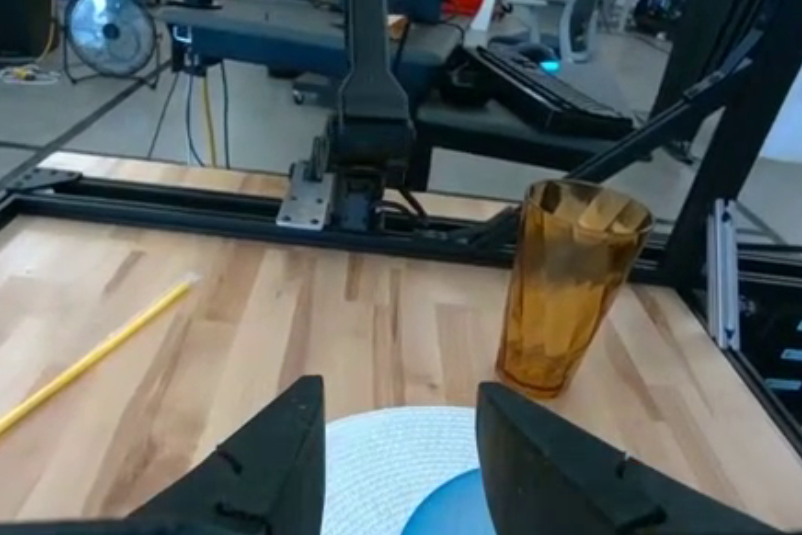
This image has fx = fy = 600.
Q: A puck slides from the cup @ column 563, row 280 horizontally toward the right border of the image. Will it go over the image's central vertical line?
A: No.
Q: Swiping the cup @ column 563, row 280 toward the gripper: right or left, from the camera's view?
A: Left.
